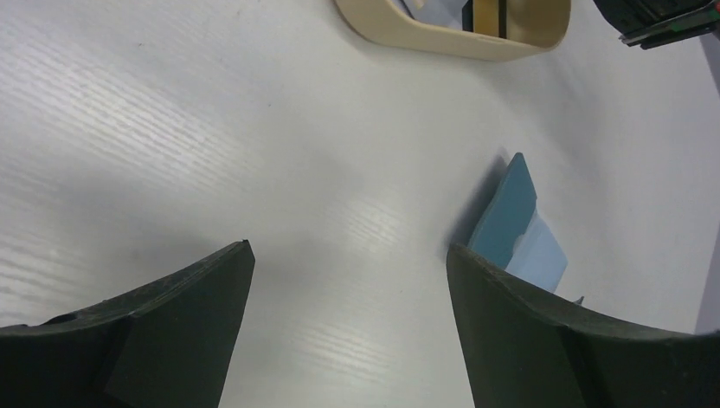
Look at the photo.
the point at [645, 243] depth value: 50.7cm
which nearer the point at [592, 58] vs the tray seen at [440, 42]: The tray seen at [440, 42]
distance from the tray seen at [440, 42] to the point at [124, 56]: 16.9cm
camera distance the point at [248, 314] minus the point at [124, 56]: 3.9cm
estimated 3D distance, the point at [592, 58] to the point at [248, 314]: 41.0cm
the point at [453, 316] or the point at [223, 333] farther away: The point at [453, 316]
camera depth of the point at [575, 286]: 40.1cm
